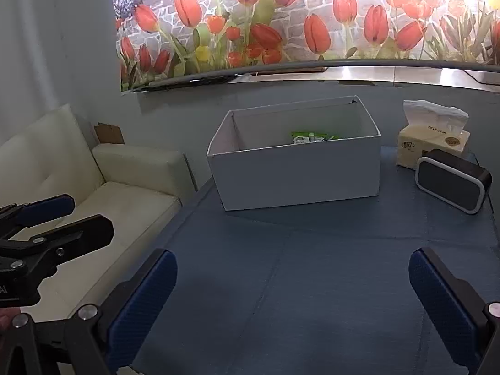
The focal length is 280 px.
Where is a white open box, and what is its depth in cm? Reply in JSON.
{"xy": [296, 170], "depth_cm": 45.8}
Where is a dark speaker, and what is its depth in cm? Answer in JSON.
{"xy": [453, 181], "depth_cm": 41.2}
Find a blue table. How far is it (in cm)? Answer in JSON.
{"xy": [318, 289], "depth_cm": 34.6}
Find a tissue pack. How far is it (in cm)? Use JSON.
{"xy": [433, 142], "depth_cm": 47.3}
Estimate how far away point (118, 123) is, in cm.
112.8
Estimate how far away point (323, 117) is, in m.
0.62
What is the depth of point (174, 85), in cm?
84.7
